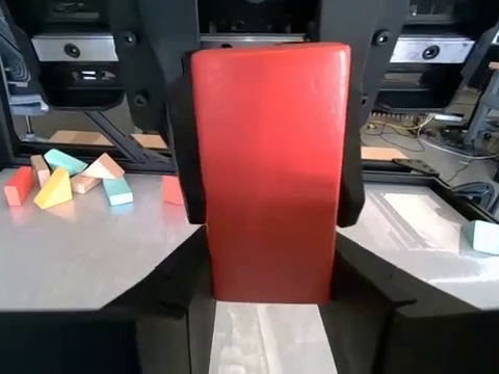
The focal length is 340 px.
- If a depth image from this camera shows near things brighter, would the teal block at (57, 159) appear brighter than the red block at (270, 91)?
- no
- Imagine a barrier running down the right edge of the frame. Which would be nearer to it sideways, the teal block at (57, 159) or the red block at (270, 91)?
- the red block
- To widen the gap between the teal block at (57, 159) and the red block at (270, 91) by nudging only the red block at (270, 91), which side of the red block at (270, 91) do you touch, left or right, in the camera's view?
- left
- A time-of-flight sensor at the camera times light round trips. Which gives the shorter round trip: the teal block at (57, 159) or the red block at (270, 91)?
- the red block
